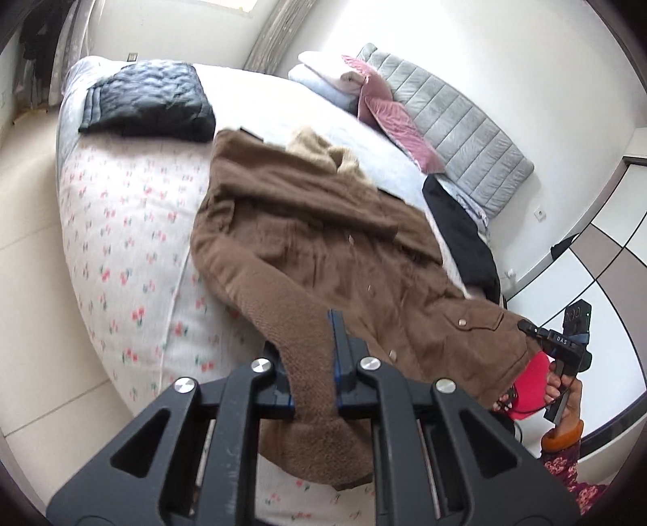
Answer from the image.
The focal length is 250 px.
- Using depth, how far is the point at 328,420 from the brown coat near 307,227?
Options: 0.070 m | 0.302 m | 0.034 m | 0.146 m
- 0.302 m
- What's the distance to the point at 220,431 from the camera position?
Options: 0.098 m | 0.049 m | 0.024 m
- 0.049 m
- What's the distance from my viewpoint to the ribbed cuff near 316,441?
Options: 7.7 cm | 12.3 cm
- 7.7 cm
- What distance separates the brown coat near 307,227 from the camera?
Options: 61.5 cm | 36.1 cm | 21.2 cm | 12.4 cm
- 36.1 cm
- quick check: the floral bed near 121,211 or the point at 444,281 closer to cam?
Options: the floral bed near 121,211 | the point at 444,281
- the floral bed near 121,211
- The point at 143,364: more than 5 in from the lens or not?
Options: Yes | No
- Yes
